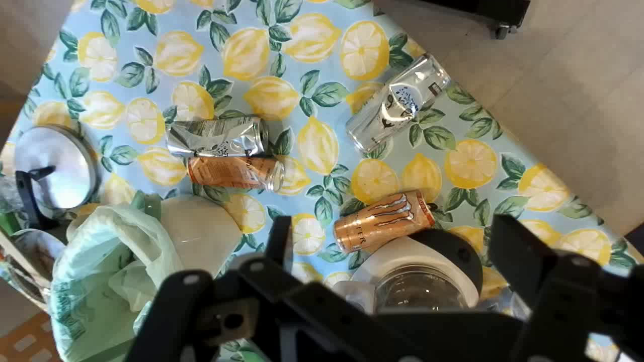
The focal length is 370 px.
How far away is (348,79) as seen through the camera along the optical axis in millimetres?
555

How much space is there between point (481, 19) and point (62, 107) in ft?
3.819

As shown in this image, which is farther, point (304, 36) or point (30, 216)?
point (30, 216)

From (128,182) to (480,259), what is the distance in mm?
631

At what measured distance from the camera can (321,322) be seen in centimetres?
8.4

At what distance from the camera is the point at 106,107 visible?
0.642 m

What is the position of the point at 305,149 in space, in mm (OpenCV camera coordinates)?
(-32, -56, 602)

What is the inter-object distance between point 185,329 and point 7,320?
6.026 ft

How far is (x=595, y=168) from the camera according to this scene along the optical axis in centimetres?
124.0

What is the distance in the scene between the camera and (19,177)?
2.148ft

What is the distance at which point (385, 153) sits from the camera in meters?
0.580

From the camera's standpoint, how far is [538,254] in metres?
0.126

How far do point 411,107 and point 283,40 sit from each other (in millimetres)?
220

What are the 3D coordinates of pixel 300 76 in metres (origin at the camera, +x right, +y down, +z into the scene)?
(-0.037, -0.166, 0.566)

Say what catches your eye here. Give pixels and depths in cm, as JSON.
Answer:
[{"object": "orange can", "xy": [234, 172], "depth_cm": 60.4}, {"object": "silver can", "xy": [397, 102], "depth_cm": 49.8}]

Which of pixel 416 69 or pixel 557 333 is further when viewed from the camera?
pixel 416 69

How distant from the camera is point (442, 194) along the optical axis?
0.584 metres

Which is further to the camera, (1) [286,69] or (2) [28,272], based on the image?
(2) [28,272]
